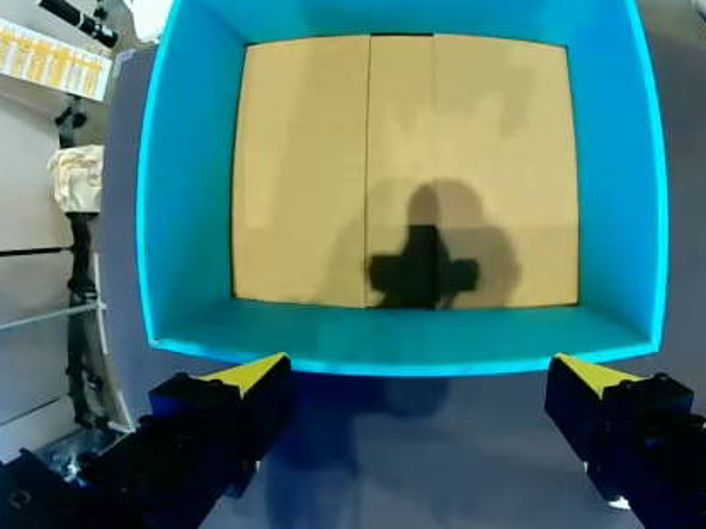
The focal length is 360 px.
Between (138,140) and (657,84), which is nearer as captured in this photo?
(657,84)

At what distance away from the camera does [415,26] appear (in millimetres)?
294

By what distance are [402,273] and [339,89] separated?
0.192 metres

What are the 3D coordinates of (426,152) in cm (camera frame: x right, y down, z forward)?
(6.7, -10.5, 32.2)

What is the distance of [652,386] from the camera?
57 millimetres

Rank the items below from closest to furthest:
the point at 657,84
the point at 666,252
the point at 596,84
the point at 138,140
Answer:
the point at 666,252
the point at 596,84
the point at 657,84
the point at 138,140

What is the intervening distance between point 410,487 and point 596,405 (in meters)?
0.384

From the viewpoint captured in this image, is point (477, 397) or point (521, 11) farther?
point (477, 397)

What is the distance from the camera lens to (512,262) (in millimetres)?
317

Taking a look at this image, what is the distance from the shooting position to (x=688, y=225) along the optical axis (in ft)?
0.908

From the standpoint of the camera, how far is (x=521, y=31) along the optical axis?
0.271 meters

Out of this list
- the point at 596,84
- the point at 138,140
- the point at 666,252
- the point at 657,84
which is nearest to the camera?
the point at 666,252

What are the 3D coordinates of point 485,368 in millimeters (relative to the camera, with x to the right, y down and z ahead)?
(77, 64, 200)

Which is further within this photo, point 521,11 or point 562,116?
point 562,116

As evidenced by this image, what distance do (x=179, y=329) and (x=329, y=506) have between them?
0.309m

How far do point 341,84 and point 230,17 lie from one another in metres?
0.138

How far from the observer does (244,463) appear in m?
0.081

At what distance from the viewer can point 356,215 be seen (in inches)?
13.39

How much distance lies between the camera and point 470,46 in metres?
0.299

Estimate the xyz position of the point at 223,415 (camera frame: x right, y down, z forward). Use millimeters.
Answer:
(-31, 35, 75)

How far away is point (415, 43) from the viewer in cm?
30.9

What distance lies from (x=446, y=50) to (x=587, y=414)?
13.64 inches

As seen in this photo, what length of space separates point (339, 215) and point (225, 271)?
0.437 feet
